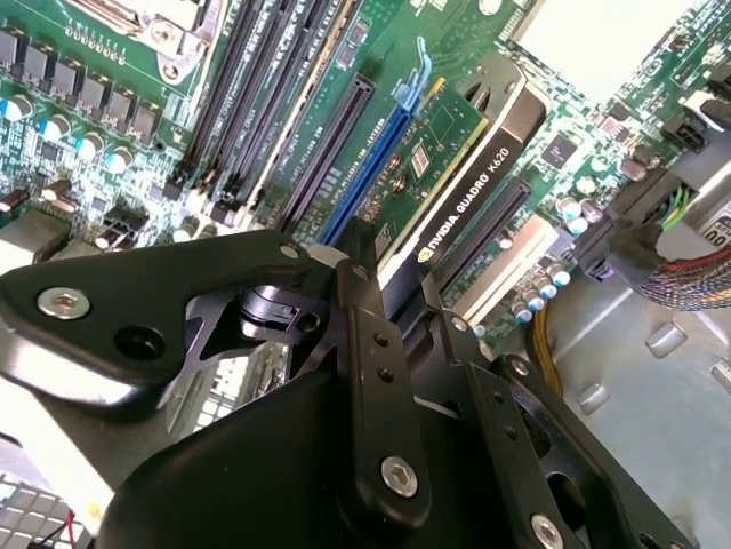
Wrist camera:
Please report the distance between the lens and point (x=512, y=245). (in inches) Round it.
Answer:
8
Estimate depth: point (x=643, y=429). (in inches) Round it.
Answer:
7
Estimate depth: point (x=693, y=291). (in inches) Round it.
Answer:
5
